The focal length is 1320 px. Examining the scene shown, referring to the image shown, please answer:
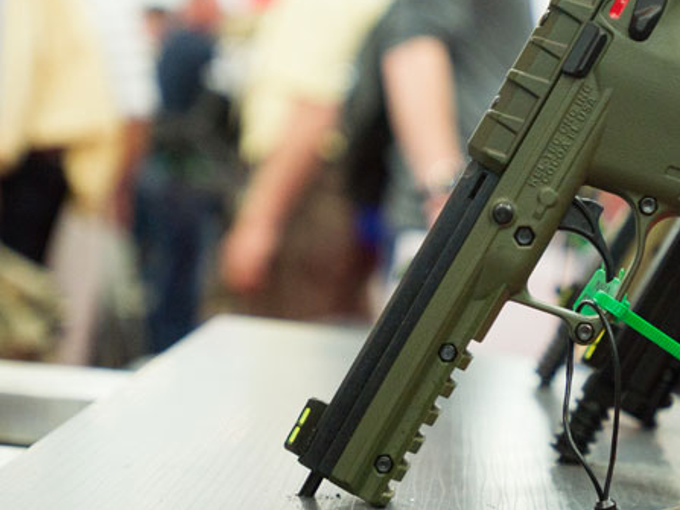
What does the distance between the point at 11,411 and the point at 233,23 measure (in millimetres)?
6026

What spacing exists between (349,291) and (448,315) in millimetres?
2164

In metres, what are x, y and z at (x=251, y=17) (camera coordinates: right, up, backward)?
(-0.50, 1.36, -7.63)

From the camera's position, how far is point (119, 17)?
150 inches

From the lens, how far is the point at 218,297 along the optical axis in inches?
125

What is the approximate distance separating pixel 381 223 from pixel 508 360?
4.61ft

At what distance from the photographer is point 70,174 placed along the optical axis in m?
2.95

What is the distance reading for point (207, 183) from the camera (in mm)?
4981

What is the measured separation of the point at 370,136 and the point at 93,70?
733 millimetres

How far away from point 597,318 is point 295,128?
2130 mm

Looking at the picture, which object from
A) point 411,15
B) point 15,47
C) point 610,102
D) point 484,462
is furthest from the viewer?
point 15,47

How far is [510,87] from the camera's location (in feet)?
2.80

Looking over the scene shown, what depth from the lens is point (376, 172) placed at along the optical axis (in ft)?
8.25

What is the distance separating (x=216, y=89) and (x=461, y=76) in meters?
3.22

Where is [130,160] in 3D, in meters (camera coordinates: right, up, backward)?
(-0.63, 0.28, -4.01)

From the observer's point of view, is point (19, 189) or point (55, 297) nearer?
point (55, 297)

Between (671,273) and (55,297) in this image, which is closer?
(671,273)

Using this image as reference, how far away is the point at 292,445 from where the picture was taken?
0.87 metres

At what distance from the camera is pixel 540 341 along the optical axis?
1.94m

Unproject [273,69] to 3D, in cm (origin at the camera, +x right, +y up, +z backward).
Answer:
(-15, 42, -297)

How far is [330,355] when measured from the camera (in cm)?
149

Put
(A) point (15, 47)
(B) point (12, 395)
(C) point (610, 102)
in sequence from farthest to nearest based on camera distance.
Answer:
1. (A) point (15, 47)
2. (B) point (12, 395)
3. (C) point (610, 102)

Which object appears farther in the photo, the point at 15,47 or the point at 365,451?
the point at 15,47
